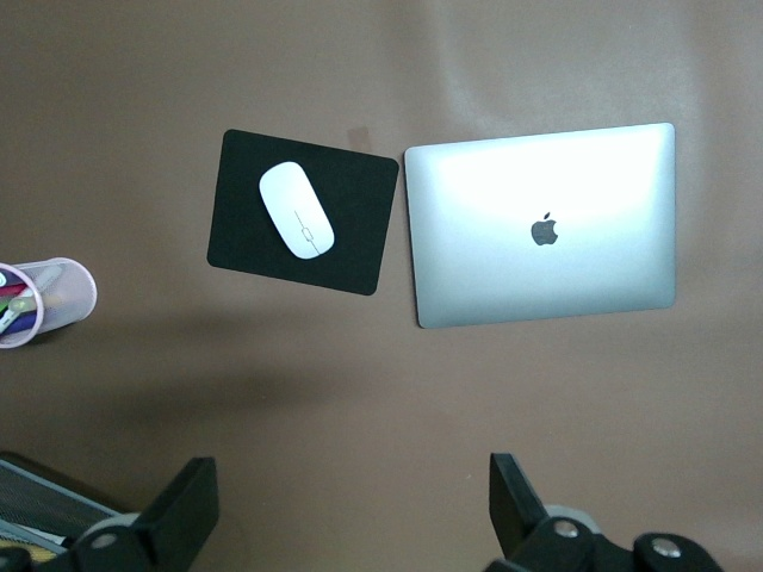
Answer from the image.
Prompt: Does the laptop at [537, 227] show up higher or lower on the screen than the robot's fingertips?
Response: higher

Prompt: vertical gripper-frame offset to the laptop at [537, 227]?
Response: up 10.3 centimetres

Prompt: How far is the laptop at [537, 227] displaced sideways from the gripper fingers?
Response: right 18.3 centimetres

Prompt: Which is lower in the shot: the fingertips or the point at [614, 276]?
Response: the fingertips

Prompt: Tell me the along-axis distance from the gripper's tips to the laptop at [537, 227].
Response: about 37.4 centimetres

